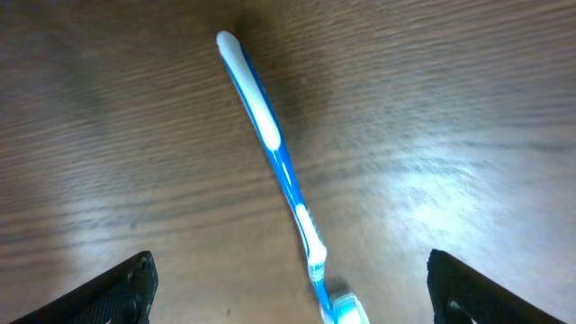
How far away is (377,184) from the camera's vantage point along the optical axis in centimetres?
14.3

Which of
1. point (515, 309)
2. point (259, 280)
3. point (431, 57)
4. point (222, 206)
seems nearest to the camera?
point (515, 309)

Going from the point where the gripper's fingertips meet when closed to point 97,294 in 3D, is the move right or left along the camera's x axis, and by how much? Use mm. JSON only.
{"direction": "left", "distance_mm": 43}

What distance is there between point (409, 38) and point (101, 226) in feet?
0.57

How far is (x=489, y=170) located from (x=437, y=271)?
0.08m

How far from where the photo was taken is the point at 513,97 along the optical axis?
0.408ft

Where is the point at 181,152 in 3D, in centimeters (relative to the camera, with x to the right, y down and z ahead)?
(-4.8, -0.4, 13.6)

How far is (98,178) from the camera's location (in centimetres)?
14.2

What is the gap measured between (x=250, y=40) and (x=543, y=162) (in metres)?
0.15

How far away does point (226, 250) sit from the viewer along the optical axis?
0.529 ft

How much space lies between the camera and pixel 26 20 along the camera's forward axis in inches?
4.39

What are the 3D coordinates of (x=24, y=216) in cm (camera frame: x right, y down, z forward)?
(-13.6, 2.9, 15.1)

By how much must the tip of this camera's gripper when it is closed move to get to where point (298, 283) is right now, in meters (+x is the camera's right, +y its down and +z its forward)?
(0.008, 0.038, 0.078)

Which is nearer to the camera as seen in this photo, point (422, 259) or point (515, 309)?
point (515, 309)

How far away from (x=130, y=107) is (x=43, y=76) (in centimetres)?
3.6

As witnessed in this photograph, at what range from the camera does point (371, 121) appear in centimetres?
12.9

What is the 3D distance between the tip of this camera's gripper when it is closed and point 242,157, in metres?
0.06

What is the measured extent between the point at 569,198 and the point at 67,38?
242 mm

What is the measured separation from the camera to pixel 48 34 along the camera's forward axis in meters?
0.11

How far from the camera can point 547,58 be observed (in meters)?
0.12

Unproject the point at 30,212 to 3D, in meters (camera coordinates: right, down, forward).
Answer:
(-0.133, 0.027, 0.150)

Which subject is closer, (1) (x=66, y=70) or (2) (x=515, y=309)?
(2) (x=515, y=309)

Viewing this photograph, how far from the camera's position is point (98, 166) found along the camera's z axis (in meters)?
0.14

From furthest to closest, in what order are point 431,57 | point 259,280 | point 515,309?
point 259,280, point 431,57, point 515,309

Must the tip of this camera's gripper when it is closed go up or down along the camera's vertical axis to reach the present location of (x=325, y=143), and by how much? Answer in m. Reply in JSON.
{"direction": "up", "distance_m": 0.043}

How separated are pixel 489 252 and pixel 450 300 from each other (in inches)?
4.20

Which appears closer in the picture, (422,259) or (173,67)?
(173,67)
